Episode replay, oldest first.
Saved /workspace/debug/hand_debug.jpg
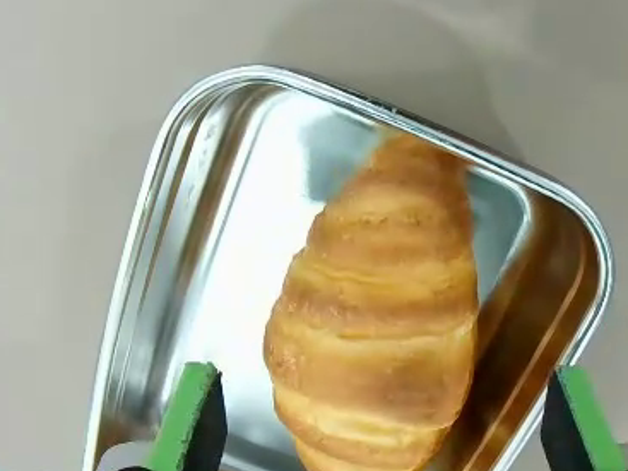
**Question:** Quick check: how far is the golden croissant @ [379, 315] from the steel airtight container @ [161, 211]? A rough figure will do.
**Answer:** about 7 cm

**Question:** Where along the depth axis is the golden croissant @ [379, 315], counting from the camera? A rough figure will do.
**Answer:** about 18 cm

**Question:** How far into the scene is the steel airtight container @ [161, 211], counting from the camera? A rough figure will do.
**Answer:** about 18 cm

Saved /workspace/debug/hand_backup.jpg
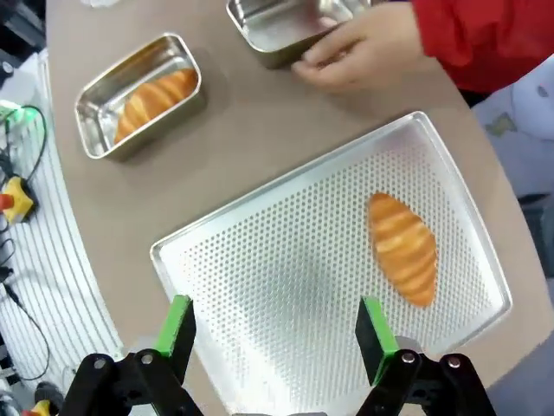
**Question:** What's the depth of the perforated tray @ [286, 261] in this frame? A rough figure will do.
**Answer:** about 38 cm

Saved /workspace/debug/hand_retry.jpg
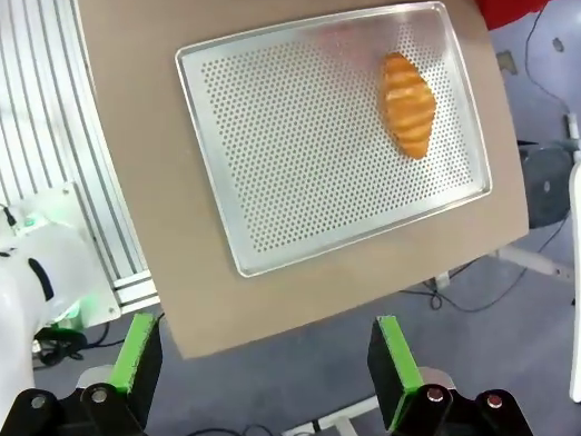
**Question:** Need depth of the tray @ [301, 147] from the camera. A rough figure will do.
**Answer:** about 52 cm

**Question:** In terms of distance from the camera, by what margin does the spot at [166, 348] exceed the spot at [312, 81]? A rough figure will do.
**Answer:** about 94 cm

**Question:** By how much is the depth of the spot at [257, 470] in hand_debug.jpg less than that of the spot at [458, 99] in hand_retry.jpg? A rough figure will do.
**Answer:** 30 cm

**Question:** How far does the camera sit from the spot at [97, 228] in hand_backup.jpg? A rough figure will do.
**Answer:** about 41 cm

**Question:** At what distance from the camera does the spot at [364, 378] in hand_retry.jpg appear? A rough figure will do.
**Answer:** about 162 cm

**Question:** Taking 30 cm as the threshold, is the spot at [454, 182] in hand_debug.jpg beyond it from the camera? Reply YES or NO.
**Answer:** NO

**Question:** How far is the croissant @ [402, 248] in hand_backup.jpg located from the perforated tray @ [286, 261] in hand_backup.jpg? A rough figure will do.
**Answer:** about 14 cm

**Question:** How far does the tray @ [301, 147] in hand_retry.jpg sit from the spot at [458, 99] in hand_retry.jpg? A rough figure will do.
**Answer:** about 26 cm

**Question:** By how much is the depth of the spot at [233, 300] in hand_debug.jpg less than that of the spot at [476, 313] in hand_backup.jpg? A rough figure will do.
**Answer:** 12 cm

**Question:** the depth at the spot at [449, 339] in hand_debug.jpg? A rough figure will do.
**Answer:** about 18 cm

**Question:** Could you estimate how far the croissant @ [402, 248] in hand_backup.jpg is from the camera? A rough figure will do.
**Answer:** about 33 cm

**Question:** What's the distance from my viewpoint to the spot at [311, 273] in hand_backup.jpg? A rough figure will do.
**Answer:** about 37 cm

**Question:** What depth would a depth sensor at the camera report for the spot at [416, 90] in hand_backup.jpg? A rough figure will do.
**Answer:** about 39 cm

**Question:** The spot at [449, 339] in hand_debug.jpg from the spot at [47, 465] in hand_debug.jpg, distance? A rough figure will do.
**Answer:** about 23 cm

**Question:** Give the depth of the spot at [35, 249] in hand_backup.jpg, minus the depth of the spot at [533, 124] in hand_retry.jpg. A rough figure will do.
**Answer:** -107 cm

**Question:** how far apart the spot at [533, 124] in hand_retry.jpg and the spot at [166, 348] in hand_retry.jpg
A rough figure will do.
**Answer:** about 190 cm

